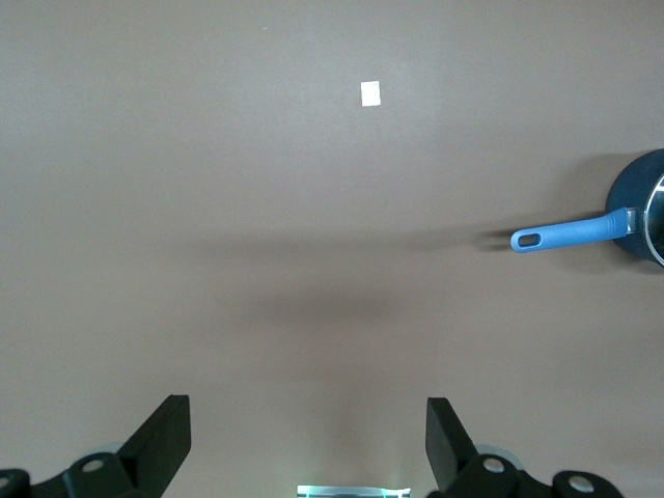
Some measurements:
### Where in the image do you see the pot, and how far from the camera (in meters)? If something is missing from the image, reply "null".
column 633, row 202, 0.528 m

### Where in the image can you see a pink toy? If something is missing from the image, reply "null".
null

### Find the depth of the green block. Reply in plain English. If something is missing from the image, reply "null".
null

